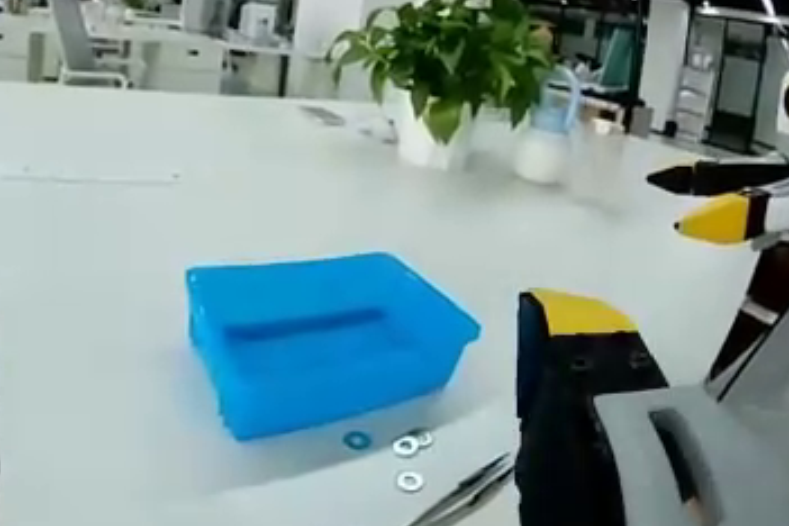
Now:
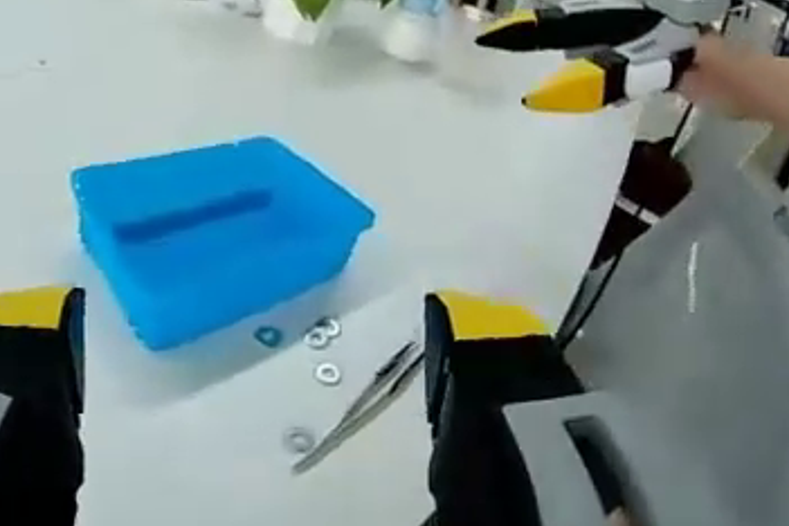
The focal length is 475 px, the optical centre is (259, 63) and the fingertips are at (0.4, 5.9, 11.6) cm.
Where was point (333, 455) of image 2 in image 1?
out of view
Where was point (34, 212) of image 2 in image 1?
[148, 306]
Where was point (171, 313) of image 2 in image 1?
[261, 405]
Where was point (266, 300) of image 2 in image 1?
[361, 405]
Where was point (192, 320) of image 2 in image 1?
[283, 416]
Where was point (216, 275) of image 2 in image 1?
[311, 373]
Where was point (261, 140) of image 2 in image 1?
[378, 256]
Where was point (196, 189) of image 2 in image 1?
[310, 300]
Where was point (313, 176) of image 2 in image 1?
[426, 291]
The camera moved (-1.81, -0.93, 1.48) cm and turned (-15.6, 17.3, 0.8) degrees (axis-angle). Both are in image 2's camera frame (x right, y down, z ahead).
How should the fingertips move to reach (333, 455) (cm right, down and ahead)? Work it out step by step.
Match in image 1: out of view, so can't triangulate
Depth by eye: about 17.4 cm
Right of the camera: about 3.7 cm
Down from the camera: about 19.5 cm
From the fingertips = (right, down, depth) - fingertips = (3.7, 19.5, 17.4) - (0.4, 5.9, 11.6) = (3.3, 13.6, 5.8) cm
Would closing now pinch that exact spot? no
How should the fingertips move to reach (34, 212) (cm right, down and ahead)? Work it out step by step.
Match in image 1: (148, 306)
Lens distortion: too large to triangulate
Depth by eye: about 30.8 cm
Right of the camera: about -16.5 cm
Down from the camera: about 10.9 cm
From the fingertips = (right, down, depth) - fingertips = (-16.5, 10.9, 30.8) - (0.4, 5.9, 11.6) = (-16.9, 5.0, 19.2) cm
Would closing now pinch that exact spot? no
